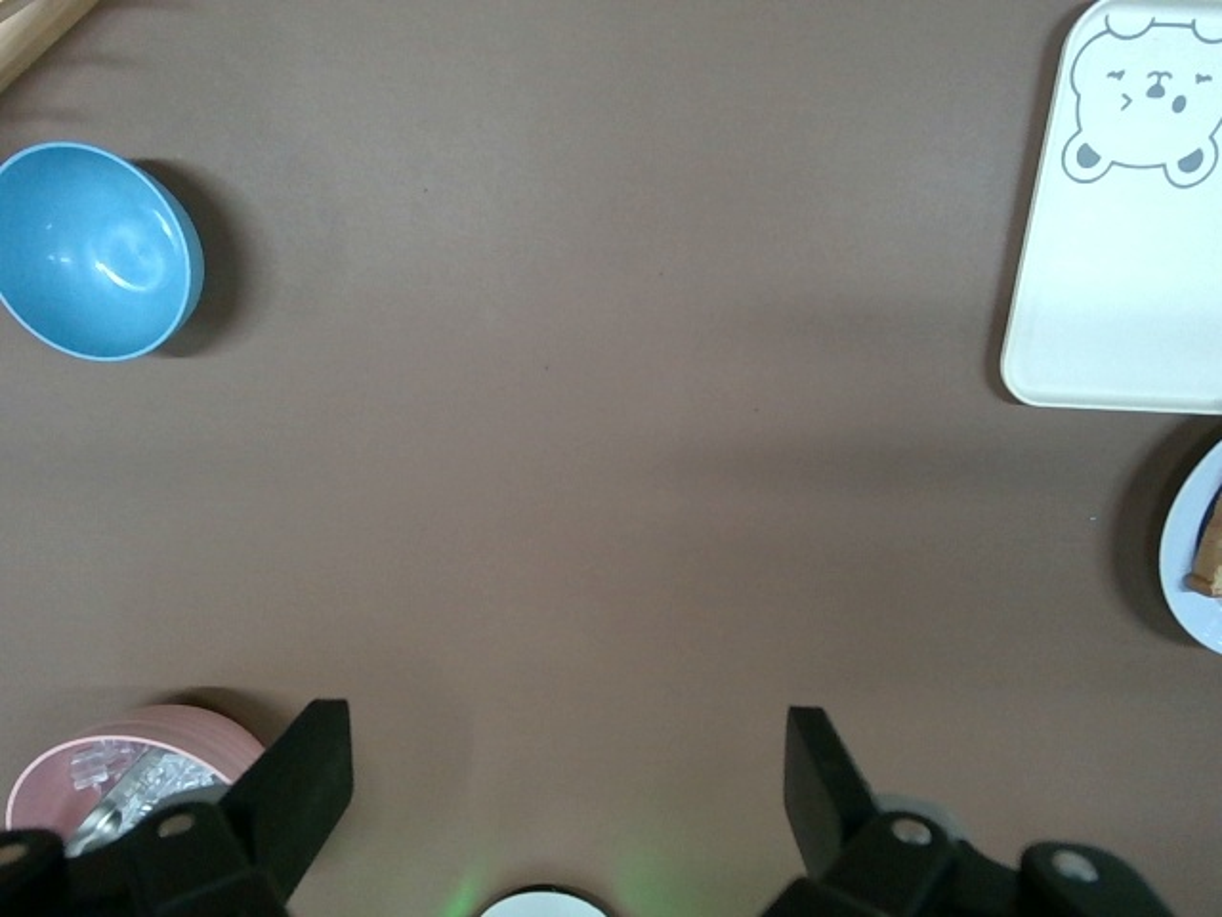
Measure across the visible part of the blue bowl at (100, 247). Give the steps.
Actual size ≈ 13.3 cm
Edges: (102, 149), (102, 360)
Size in pixels = 360 - 149 = 211 px
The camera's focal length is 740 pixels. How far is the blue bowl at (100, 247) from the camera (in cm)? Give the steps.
Distance = focal length * actual size / size in pixels = 740 * 13.3 / 211 = 46.6 cm
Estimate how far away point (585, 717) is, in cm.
61.5
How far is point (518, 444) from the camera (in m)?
0.55
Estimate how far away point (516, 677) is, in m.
0.60
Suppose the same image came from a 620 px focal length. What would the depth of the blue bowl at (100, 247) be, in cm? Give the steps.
Distance = focal length * actual size / size in pixels = 620 * 13.3 / 211 = 39.1 cm
